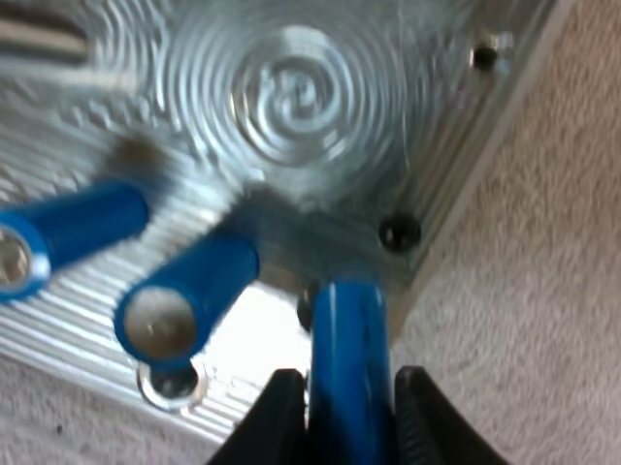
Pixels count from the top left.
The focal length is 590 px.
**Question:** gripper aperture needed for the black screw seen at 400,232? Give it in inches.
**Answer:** Approx. 0.4 inches

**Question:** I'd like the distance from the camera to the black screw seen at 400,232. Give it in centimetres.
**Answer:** Approx. 14.7 centimetres

